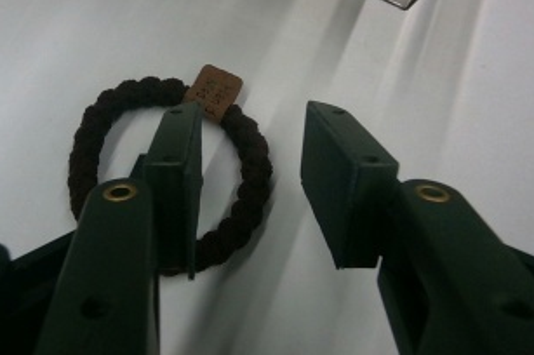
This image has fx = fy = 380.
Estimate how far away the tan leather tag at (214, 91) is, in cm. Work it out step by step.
True span ≈ 1.4 cm
Edge pixels: (196, 79), (232, 104)
Apparent span = √((232 − 196)² + (104 − 79)²) = 44 px
Depth = focal length × true span ÷ apparent span = 380 × 1.4 ÷ 44 = 12.1 cm
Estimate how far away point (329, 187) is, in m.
0.08
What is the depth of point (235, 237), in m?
0.10
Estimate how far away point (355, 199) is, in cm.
7.2
